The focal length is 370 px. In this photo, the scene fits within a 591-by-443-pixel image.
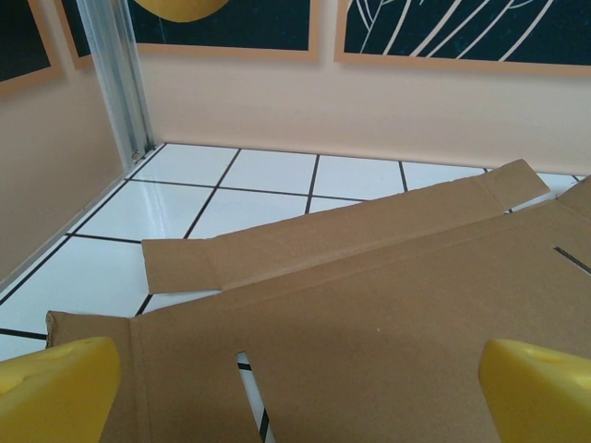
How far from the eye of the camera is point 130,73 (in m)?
0.454

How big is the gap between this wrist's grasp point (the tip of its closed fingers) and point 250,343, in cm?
14.3

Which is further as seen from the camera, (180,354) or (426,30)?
(426,30)

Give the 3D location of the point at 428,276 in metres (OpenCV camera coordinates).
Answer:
(0.104, 0.041, 0.281)

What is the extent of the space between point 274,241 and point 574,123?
391 millimetres

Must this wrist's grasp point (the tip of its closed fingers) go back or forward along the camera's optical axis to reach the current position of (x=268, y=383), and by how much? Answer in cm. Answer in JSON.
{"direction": "forward", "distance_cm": 11.3}

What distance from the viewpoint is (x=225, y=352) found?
22.3 centimetres

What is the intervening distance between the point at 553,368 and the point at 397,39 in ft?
1.356

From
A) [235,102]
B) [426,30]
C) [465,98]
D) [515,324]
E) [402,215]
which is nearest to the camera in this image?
[515,324]

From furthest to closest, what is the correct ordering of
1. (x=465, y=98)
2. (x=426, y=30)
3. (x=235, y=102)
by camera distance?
1. (x=235, y=102)
2. (x=465, y=98)
3. (x=426, y=30)

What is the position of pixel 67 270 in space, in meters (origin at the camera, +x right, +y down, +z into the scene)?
(-0.174, 0.036, 0.279)

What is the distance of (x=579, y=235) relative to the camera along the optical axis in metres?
0.327

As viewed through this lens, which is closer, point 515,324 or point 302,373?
point 302,373

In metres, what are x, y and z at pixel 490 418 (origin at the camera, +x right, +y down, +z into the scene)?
(0.105, 0.104, 0.193)

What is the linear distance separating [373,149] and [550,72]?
210 mm

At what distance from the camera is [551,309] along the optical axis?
0.839 ft

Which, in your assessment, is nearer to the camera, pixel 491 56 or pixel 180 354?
pixel 180 354

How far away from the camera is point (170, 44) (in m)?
0.444

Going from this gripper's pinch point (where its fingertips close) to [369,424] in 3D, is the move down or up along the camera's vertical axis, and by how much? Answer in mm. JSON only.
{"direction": "down", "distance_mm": 71}

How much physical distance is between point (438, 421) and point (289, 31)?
405mm

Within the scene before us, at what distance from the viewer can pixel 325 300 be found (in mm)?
259

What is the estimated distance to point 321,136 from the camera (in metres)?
0.481

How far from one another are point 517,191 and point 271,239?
0.266 metres

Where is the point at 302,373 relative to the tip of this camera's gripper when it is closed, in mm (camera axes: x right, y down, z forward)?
(4, 53, 119)

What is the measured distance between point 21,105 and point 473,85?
18.45 inches

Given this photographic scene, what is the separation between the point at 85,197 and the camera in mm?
403

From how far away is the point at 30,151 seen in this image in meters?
0.337
